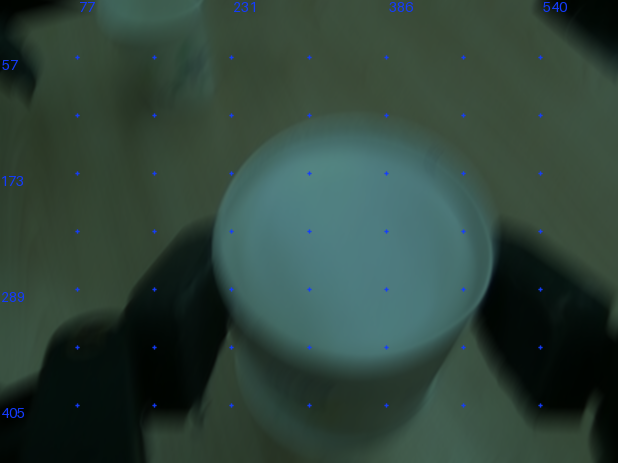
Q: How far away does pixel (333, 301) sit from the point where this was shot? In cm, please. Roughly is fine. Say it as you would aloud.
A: Eight centimetres.
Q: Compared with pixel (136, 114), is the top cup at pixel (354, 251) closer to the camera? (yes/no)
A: Yes.
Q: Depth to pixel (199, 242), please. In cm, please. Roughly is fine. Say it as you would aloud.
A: Nine centimetres.
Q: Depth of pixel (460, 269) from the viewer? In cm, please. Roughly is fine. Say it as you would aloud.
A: Eight centimetres.
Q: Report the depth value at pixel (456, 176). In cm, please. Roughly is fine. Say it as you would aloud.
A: Nine centimetres.
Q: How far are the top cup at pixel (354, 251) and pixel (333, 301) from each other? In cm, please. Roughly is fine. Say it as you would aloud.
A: One centimetre.
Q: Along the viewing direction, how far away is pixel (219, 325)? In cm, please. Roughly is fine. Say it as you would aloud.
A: Eight centimetres.
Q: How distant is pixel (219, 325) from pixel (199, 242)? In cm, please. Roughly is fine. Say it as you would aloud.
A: Two centimetres.
